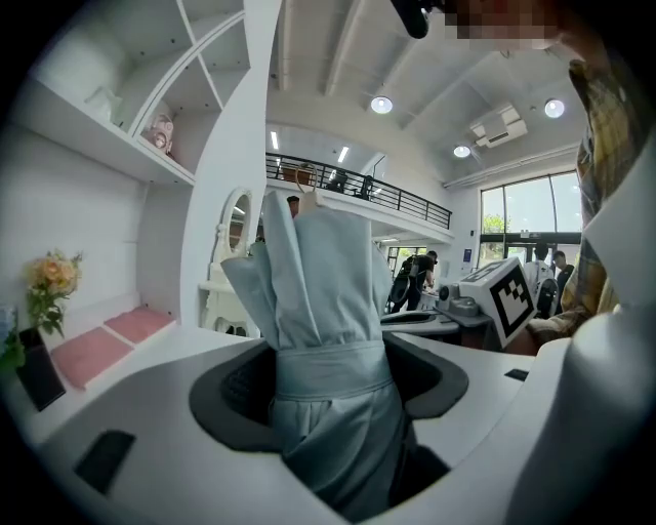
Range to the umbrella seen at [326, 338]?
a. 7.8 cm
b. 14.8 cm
a.
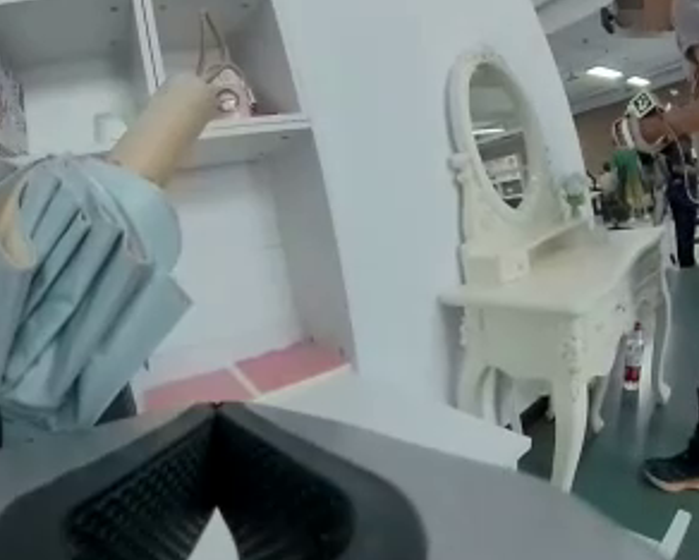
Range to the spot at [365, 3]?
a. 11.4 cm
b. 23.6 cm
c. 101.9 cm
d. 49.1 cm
c.
